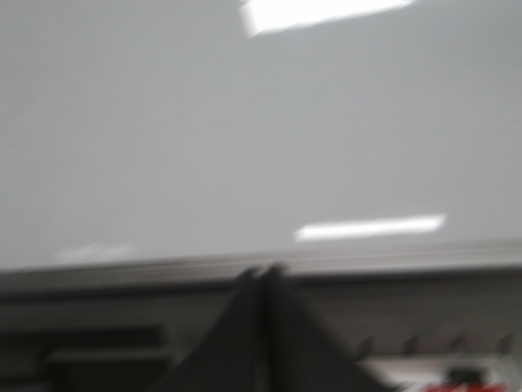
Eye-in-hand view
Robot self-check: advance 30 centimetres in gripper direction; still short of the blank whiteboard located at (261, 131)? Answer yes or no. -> no
